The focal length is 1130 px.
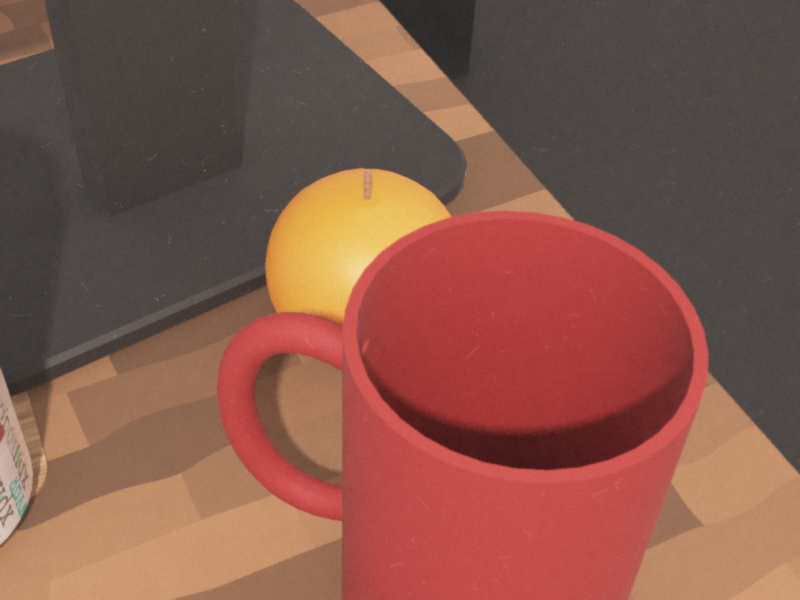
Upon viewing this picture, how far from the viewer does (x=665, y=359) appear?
0.265 meters

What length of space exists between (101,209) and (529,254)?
202 millimetres

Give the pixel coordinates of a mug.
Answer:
(496, 387)

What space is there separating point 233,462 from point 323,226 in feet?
0.262

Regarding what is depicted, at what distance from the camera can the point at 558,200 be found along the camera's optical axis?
186.9 cm

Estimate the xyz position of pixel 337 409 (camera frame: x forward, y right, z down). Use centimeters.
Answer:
(37.3, -2.1, 3.6)

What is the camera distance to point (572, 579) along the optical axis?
248mm

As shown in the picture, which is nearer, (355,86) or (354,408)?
(354,408)

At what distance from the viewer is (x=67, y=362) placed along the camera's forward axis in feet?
1.221

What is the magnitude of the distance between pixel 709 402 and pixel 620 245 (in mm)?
135

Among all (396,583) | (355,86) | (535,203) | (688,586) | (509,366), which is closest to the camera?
(396,583)

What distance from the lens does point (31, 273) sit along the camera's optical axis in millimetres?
395

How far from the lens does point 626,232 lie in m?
1.820

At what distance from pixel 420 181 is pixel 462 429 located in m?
0.137

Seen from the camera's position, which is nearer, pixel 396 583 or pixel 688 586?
pixel 396 583

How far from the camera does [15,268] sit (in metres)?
0.397

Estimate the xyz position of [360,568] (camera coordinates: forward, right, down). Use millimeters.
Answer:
(279, -10, 66)

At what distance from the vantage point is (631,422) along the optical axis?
29.0cm
